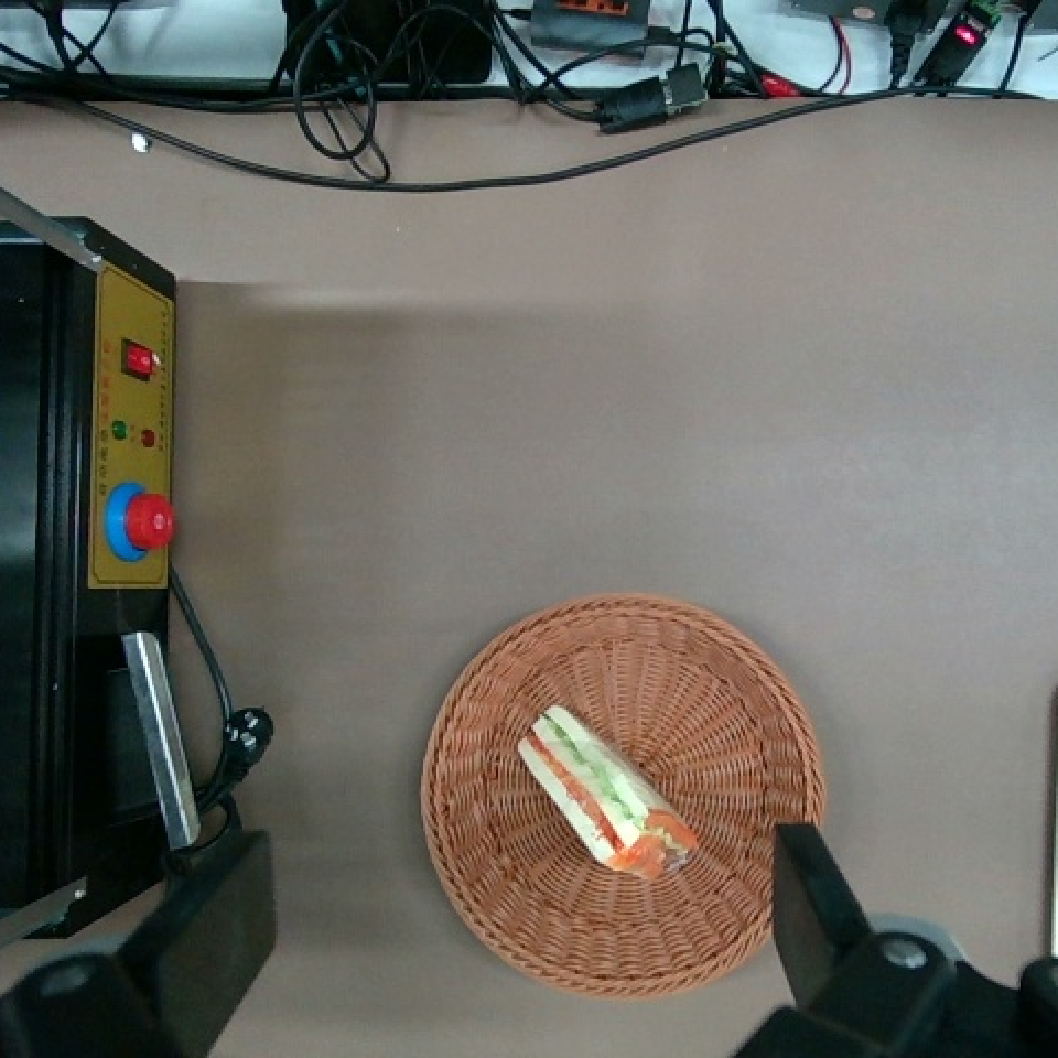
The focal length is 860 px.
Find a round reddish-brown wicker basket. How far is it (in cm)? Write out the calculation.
Location: (728, 706)
Opposite edges: (534, 978), (701, 608)
Apparent size = √((701 - 534)² + (978 - 608)²) = 406 px
True size ≈ 29.2 cm
Depth = focal length · true size / apparent size = 860 · 29.2 / 406 = 61.9 cm
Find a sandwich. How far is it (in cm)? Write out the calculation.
Location: (607, 792)
Opposite edges: (573, 829), (633, 769)
Apparent size = √((633 - 573)² + (829 - 769)²) = 85 px
True size ≈ 5.5 cm
Depth = focal length · true size / apparent size = 860 · 5.5 / 85 = 55.6 cm
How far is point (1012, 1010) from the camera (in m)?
0.100
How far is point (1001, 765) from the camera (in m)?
0.677
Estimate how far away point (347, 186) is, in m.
0.703
